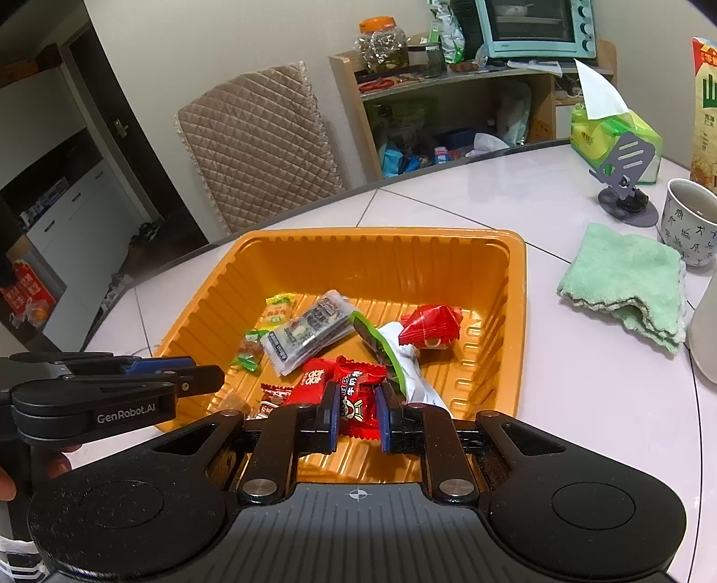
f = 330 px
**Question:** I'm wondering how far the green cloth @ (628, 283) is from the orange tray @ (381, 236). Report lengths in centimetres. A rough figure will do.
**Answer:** Looks like 22 centimetres.

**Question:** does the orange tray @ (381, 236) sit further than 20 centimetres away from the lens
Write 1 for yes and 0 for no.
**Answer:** 1

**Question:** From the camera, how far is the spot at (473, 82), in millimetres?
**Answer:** It's roughly 1004 millimetres from the lens.

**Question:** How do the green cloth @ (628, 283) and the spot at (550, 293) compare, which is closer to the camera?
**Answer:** The green cloth @ (628, 283) is the nearer one.

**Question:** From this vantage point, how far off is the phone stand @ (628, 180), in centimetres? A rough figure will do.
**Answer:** It's 27 centimetres away.

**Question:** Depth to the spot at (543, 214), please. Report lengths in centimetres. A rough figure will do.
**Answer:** Estimated at 34 centimetres.

